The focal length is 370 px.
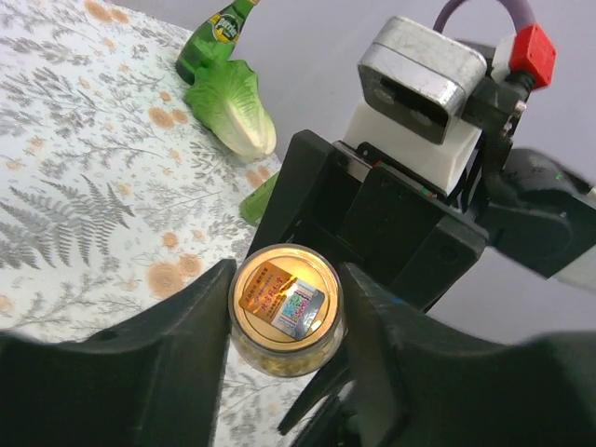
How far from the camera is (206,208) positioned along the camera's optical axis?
0.517 metres

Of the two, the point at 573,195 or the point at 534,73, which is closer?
the point at 534,73

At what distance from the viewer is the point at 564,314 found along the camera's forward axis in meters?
0.582

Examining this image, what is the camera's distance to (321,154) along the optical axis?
170mm

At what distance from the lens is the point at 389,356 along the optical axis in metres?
0.074

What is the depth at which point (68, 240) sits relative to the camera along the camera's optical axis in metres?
0.355

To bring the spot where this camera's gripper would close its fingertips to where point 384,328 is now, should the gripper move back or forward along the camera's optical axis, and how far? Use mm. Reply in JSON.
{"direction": "back", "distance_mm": 68}

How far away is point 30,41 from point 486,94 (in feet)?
1.741

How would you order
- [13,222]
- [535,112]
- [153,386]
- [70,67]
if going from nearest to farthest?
1. [153,386]
2. [13,222]
3. [70,67]
4. [535,112]

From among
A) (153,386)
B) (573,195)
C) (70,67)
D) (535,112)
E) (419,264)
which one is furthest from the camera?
(535,112)

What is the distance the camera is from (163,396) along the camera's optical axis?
6.7cm

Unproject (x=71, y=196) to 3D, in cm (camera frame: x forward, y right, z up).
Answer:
(38.1, -23.1, 3.2)

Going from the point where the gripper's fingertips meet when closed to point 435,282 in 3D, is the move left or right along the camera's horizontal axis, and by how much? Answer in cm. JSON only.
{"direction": "right", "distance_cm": 6.4}

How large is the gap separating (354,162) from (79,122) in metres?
0.391

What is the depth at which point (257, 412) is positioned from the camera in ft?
1.349

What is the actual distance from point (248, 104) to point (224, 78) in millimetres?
57

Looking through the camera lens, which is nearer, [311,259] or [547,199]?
[311,259]

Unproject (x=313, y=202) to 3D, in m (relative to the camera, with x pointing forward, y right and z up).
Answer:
(0.195, 0.012, 0.013)

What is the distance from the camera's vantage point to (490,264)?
0.623 meters

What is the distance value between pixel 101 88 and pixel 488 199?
1.613 feet

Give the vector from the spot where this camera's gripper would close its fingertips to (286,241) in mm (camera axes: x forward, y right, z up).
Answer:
(44, -1, 10)

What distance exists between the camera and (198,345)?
9.1 cm

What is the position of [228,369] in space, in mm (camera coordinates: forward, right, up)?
(412, -70, -161)

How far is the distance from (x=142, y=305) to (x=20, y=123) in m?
0.232

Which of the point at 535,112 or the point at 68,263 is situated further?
the point at 535,112

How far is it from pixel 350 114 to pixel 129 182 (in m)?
0.426

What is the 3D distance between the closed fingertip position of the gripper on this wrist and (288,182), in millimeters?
51
